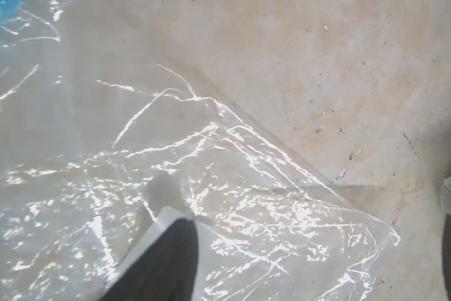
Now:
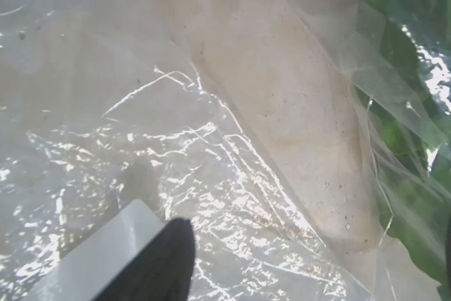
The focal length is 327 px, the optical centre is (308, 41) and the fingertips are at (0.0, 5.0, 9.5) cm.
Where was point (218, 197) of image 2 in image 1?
[236, 184]
